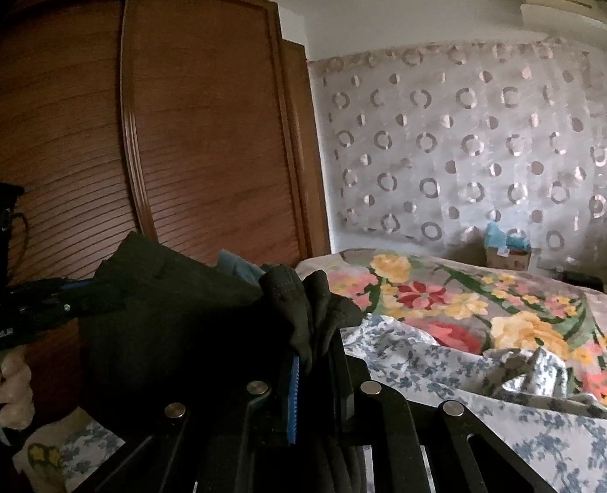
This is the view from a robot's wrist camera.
Say the depth of the point at (359, 122). [cm] Leave out the unit. 186.5
the camera and the point at (365, 275) less than 44 centimeters apart? nope
Of the two, the point at (428, 268) and the point at (310, 109), which one is farther back? point at (310, 109)
Range to the point at (409, 74), in cm? Leave out the unit. 149.1
What is the true 3D distance from the point at (428, 268) to the point at (487, 276), in cm? Leave out the unit. 27.5
